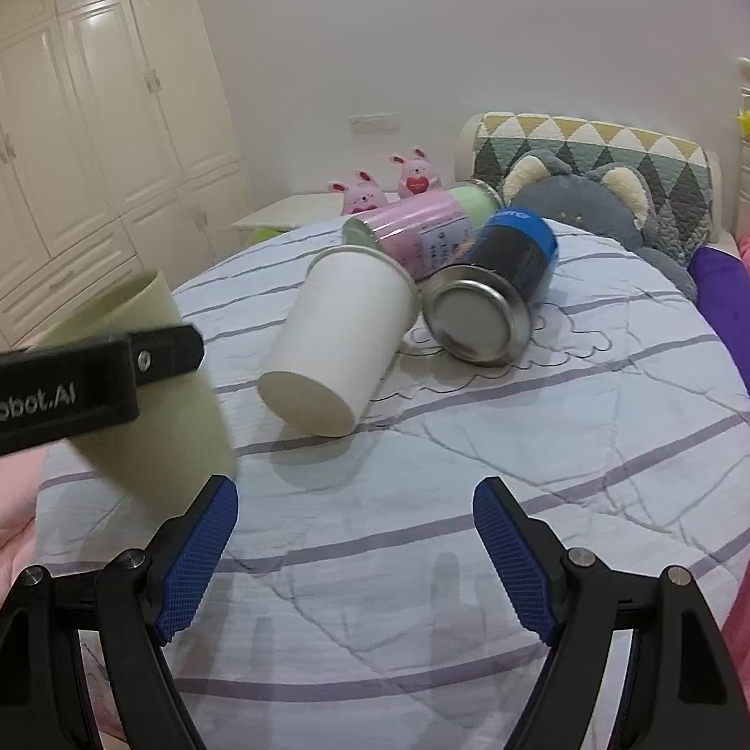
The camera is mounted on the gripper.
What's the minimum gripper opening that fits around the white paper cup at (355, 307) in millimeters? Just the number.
56
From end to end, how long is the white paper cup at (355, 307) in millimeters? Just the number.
102
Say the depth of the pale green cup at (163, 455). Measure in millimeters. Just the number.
135
